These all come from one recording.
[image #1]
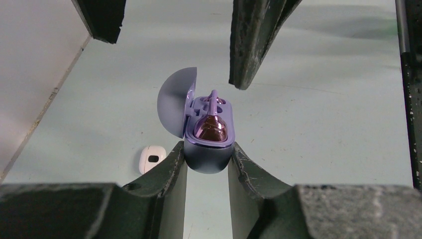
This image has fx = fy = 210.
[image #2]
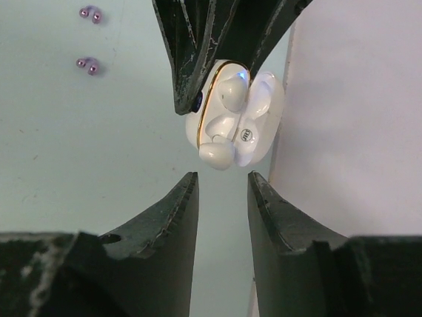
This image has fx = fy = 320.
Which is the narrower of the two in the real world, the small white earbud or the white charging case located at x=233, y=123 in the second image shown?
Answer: The small white earbud.
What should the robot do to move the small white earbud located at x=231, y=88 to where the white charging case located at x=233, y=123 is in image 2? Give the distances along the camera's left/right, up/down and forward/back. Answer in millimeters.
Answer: Right by 1 mm / down by 18 mm / forward by 7 mm.
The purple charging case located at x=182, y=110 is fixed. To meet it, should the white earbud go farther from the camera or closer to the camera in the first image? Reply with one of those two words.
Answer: Closer.
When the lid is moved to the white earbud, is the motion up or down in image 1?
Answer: Down.
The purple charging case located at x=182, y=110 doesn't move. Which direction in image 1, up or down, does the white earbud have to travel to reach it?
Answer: Up.
